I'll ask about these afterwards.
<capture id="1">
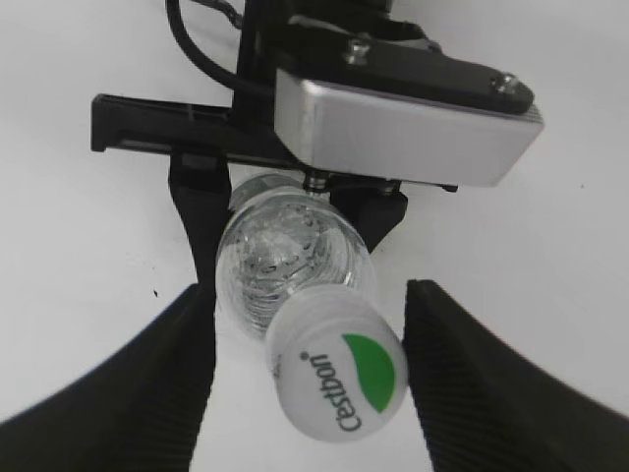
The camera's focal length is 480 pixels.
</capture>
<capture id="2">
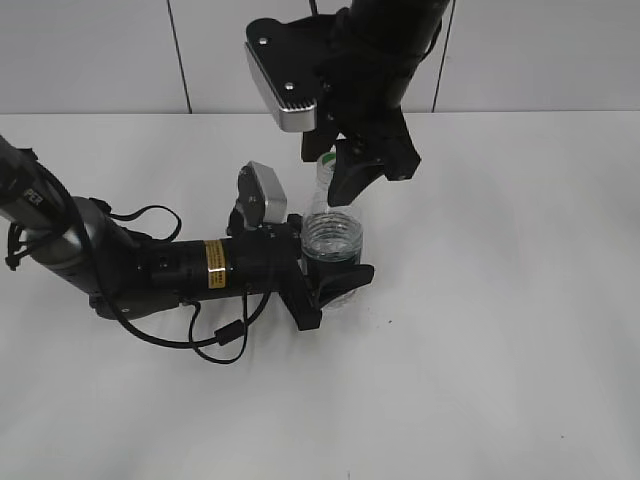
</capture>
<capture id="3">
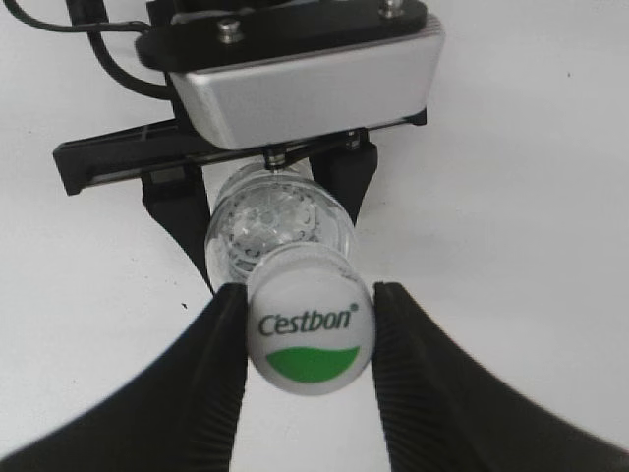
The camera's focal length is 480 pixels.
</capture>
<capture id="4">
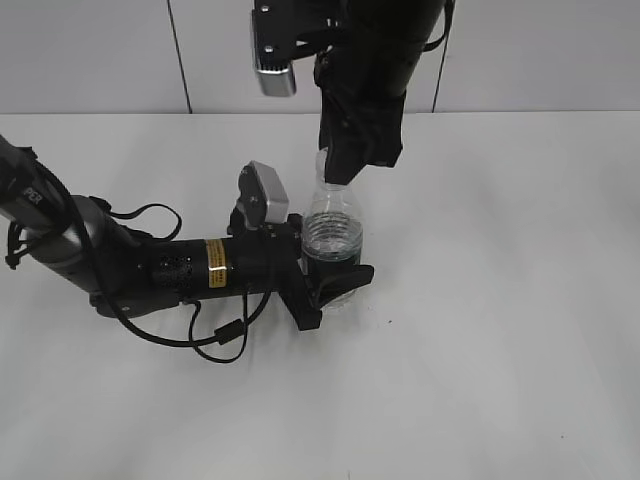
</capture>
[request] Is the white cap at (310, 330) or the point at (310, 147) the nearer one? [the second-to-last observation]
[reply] the white cap at (310, 330)
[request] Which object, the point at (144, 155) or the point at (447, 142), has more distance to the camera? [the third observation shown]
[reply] the point at (447, 142)
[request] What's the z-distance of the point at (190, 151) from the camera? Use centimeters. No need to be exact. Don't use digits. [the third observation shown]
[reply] nineteen centimetres
